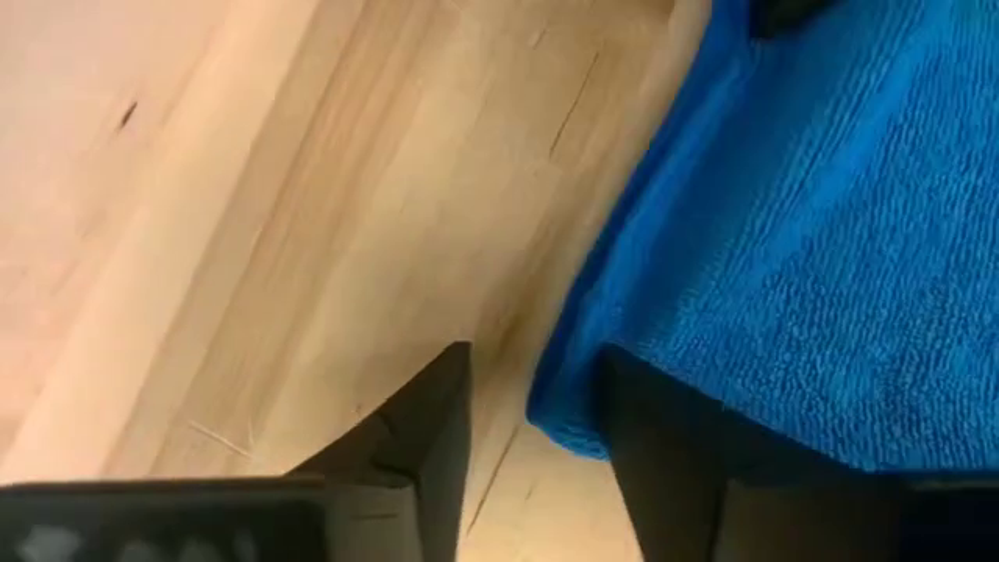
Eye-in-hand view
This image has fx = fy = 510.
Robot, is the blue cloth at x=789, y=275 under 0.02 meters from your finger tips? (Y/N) N.
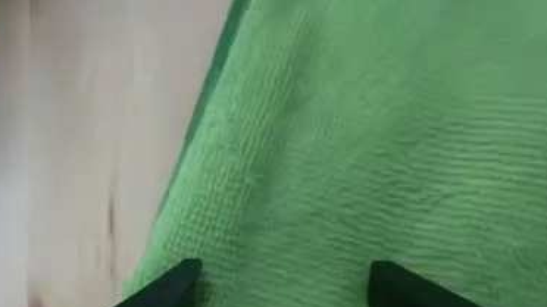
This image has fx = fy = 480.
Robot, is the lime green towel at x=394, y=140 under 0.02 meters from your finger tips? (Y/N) N.
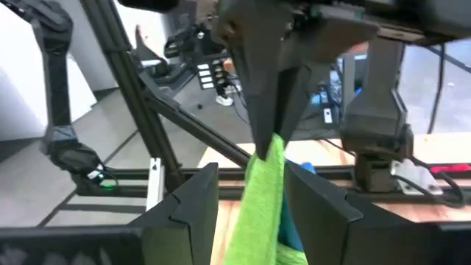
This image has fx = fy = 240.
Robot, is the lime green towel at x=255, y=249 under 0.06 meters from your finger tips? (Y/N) Y.
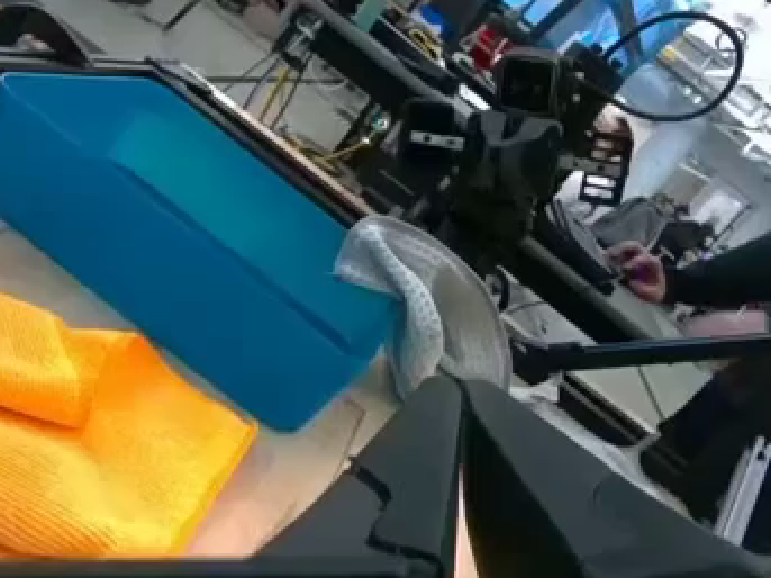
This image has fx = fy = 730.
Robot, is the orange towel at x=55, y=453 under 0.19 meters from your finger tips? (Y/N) N.
